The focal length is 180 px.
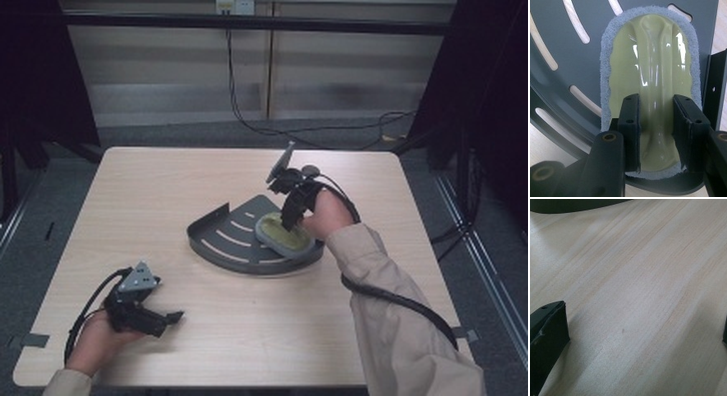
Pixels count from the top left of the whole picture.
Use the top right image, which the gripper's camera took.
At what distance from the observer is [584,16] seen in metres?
0.170

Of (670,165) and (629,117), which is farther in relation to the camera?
(670,165)

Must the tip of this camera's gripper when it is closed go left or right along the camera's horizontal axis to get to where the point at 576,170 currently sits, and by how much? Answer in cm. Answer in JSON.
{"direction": "left", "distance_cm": 3.5}

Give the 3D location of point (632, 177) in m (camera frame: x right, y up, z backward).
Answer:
(0.003, -0.064, -0.144)

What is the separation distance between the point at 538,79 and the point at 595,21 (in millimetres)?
78

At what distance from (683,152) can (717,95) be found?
3.03 inches

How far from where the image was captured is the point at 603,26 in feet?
0.558

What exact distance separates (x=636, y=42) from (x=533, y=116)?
103mm

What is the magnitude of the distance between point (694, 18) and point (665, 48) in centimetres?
8.9

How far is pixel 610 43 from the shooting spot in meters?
0.121

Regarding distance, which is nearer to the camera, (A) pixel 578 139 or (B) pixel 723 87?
(B) pixel 723 87

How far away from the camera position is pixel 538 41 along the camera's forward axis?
175mm

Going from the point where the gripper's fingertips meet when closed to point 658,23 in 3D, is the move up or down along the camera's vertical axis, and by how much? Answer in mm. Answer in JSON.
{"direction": "up", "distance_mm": 49}

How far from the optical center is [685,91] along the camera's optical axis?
12.1 cm

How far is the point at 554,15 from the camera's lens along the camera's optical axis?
172 mm

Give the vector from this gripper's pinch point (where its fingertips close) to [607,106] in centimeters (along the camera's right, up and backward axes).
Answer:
(-3.2, 0.0, -2.7)

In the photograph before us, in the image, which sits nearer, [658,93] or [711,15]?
[658,93]

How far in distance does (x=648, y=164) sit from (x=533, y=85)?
135mm

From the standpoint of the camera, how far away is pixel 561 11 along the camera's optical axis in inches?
6.73

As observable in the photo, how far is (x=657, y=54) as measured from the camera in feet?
0.322

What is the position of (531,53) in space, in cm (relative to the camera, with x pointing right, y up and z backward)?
(-9.2, 4.3, -17.6)

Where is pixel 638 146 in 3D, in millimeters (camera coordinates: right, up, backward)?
(4, -21, -78)

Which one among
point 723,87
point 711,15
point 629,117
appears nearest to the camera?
point 629,117

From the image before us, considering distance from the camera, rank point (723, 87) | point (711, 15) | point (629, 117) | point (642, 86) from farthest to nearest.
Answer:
point (711, 15)
point (723, 87)
point (642, 86)
point (629, 117)

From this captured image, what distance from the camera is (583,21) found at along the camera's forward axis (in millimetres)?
171

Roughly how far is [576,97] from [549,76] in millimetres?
33

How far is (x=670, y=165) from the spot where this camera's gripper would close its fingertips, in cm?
3.8
